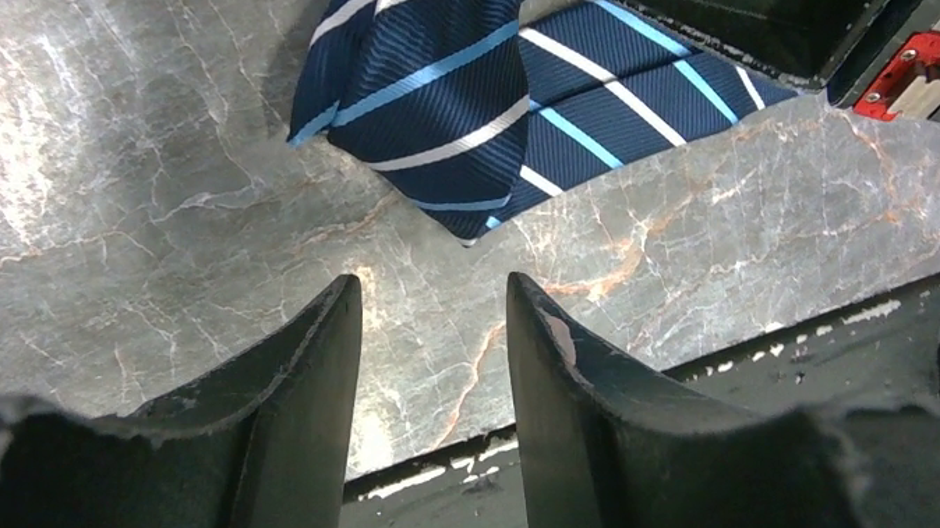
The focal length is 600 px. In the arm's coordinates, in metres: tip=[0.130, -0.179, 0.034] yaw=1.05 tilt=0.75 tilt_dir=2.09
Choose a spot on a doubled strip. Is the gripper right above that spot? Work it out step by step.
Doubled strip: at (444, 152)
Where the gripper would land: (390, 257)
Error right in the picture ≈ 0.001 m
Error up in the picture ≈ 0.034 m
Picture right, in the arm's axes = (cos(yaw), sin(yaw)) = (cos(1.05), sin(1.05)) = (0.498, 0.867)
Picture up, in the arm's axes = (-sin(yaw), cos(yaw)) = (-0.867, 0.498)
Move = error right × picture right + error up × picture up = 0.001 × (0.498, 0.867) + 0.034 × (-0.867, 0.498) = (-0.029, 0.018) m
New position = tip + move = (0.130, -0.179) + (-0.029, 0.018) = (0.101, -0.161) m
Length of the move = √((-0.029)² + 0.018²) = 0.034 m
Lined up (within 0.02 m)? 0.034 ≥ 0.02, so no
